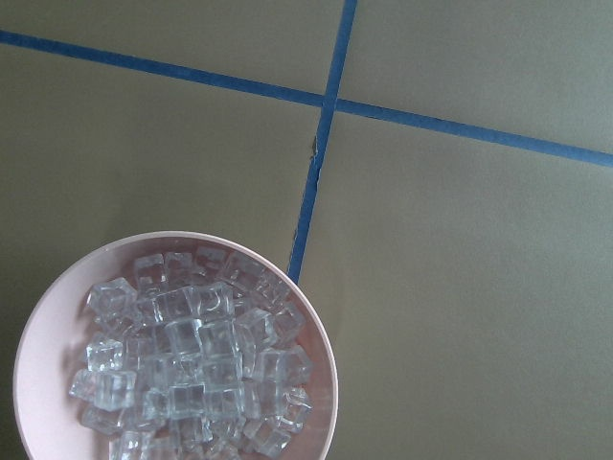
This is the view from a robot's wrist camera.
### Is the point at (172, 331) more distant from the camera than 6 inches?
yes

### Camera-to-point at (244, 149) range? In inches, please.
14.3 inches

### Find the depth of the point at (392, 121). In inches, please.
14.2 inches

### If I'm looking through this camera, how far away is the point at (201, 386)? In inches, please.
12.3 inches

### Depth reading at the point at (324, 66)? In inches, please.
14.1 inches

### Looking at this photo, what's the depth of the point at (469, 14)? In inches, please.
14.0 inches

### I need to know: is the point at (40, 140) over 30 inches from the camera?
no

